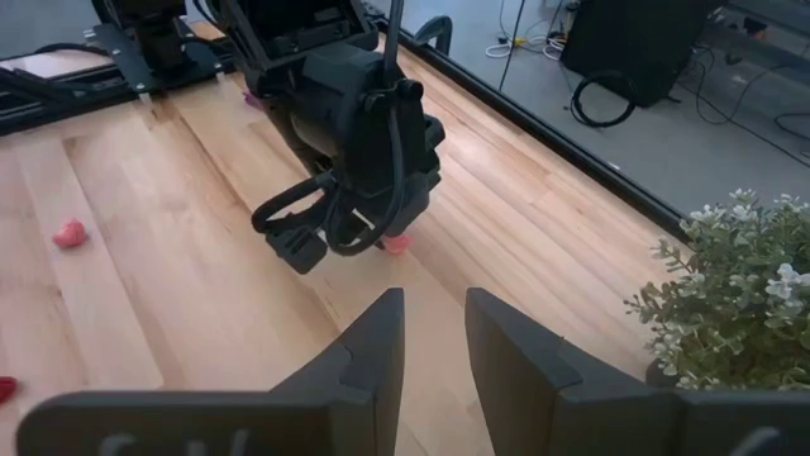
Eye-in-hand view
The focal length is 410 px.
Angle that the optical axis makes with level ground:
50°
